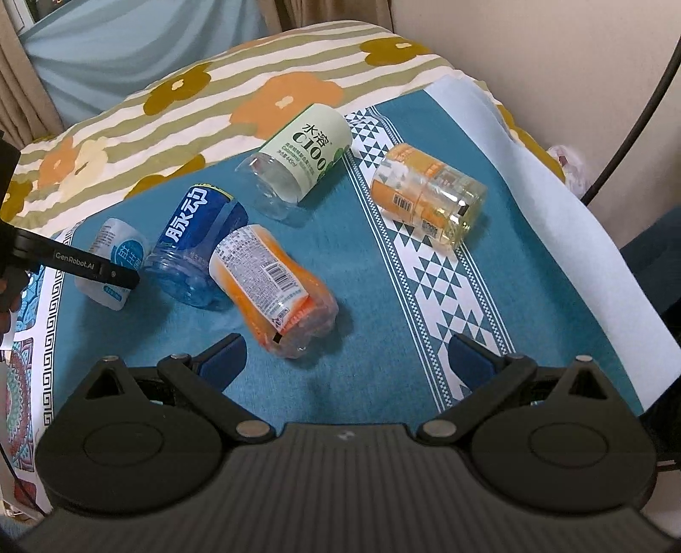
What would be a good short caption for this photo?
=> Drink bottles on a blue tablecloth
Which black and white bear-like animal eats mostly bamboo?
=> The giant panda
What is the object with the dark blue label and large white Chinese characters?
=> A plastic drink bottle
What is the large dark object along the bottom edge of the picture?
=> It is a black gripper with two jaws.
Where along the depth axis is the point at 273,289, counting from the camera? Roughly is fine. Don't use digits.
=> One hundred eighty-five millimetres.
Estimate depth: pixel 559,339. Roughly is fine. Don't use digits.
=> One hundred ninety-seven millimetres.
